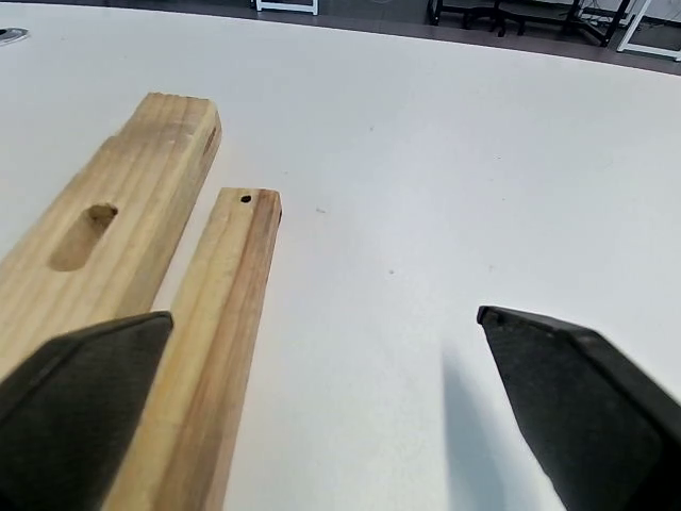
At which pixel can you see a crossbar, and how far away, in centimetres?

column 214, row 318, 10.9cm

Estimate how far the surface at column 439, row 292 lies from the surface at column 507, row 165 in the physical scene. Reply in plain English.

10.9cm or so.

